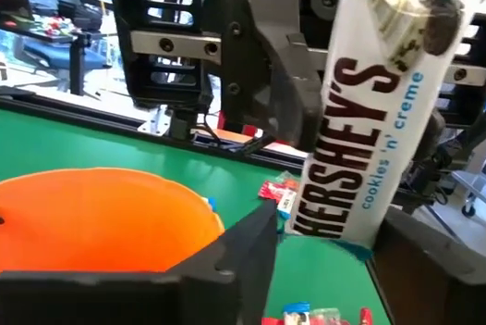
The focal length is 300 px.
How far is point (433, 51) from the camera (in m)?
0.064
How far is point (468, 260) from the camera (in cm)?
6.1
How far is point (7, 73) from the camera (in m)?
2.564
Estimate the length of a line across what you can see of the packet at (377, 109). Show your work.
True size ≈ 2.7 cm
Edges: (324, 86), (423, 129)
Apparent size = √((423 - 324)² + (129 - 86)²) = 108 px
